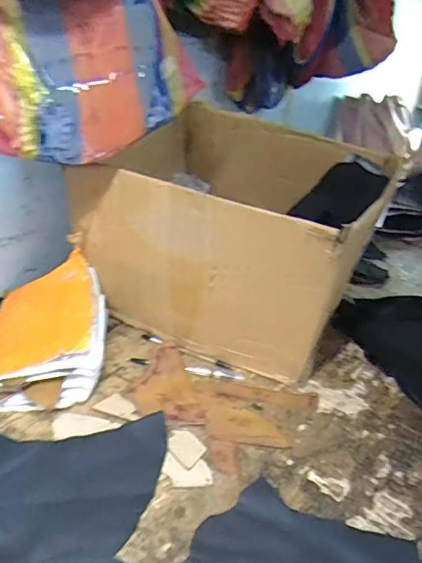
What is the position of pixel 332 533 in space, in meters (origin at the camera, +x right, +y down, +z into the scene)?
(0.112, 0.232, 0.433)

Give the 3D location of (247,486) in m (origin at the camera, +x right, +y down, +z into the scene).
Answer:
(0.036, 0.201, 0.462)

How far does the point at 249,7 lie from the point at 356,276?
0.496m

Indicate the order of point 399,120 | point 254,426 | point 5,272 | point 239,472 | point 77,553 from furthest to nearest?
point 399,120, point 5,272, point 254,426, point 239,472, point 77,553

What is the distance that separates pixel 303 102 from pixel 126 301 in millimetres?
939

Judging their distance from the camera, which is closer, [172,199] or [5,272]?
[172,199]

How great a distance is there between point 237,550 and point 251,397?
20.3 cm

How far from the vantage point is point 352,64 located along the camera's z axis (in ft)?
2.738

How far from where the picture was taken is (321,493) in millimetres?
474

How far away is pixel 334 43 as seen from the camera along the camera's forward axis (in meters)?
0.846

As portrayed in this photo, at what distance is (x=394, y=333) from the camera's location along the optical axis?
0.664 meters

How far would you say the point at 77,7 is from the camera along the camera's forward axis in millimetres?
465

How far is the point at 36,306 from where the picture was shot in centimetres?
60.3

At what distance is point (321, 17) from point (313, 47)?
0.051m

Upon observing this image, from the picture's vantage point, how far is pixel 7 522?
412 millimetres

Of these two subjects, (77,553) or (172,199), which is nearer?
(77,553)

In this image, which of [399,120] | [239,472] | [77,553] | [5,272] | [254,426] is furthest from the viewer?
[399,120]

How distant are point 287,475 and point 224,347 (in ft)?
0.623

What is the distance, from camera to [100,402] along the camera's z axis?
0.555 m

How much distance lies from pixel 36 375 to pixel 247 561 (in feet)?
0.940

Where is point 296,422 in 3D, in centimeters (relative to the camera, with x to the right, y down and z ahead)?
(10.1, 16.7, 55.9)

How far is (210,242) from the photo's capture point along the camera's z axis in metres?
0.555
